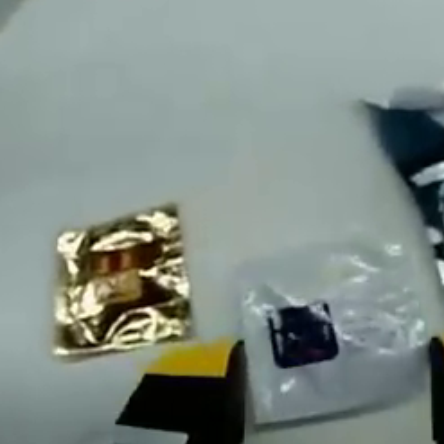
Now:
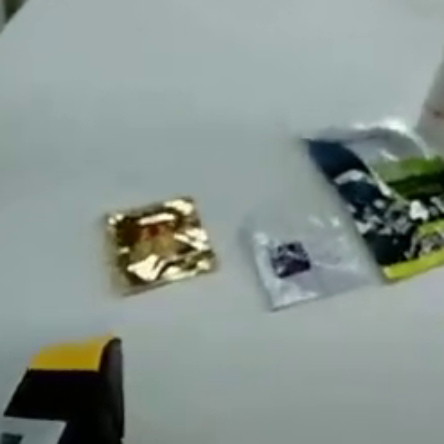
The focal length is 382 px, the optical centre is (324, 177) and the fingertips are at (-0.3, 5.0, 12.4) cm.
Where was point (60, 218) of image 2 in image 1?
[19, 233]
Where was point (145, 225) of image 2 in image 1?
[105, 251]
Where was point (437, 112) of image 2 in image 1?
out of view
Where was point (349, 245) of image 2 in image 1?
[418, 306]
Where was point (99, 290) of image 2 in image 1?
[38, 345]
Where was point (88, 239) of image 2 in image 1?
[45, 266]
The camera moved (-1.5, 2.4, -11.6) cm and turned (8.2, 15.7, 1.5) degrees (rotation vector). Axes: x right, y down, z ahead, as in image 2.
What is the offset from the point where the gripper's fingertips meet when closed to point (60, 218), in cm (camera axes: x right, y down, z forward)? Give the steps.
In image 1: (19, 233)
Lens distortion: too large to triangulate
Estimated depth ≈ 21.1 cm
Right of the camera ≈ -17.8 cm
Down from the camera ≈ 2.7 cm
Offset = (right, down, depth) − fingertips = (-17.8, 2.7, 21.1) − (-0.3, 5.0, 12.4) = (-17.5, -2.3, 8.7) cm
Between the fingers? no
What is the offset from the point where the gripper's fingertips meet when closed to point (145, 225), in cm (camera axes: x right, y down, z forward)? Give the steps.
In image 1: (105, 251)
Lens distortion: noticeable, but triangulation still works here
Without the rotation = (105, 251) rotated by (-8.2, -15.7, -1.5) degrees = (-78, 345)
Parallax in x = -78 − 145 = -223 px
Pixels from centre = -78 − 324 = -402 px
Depth = (focal length × move right − pixels from centre × move ahead) / parallax = (382 × (-1.5) − (-402) × (-11.6)) / (-223) = (-573 − 4663.2) / (-223) = -5236.2 / (-223) = 23.5 cm
Right of the camera ≈ -12.0 cm
Down from the camera ≈ 3.2 cm
Offset = (right, down, depth) − fingertips = (-12.0, 3.2, 23.5) − (-0.3, 5.0, 12.4) = (-11.7, -1.8, 11.1) cm
Between the fingers? no
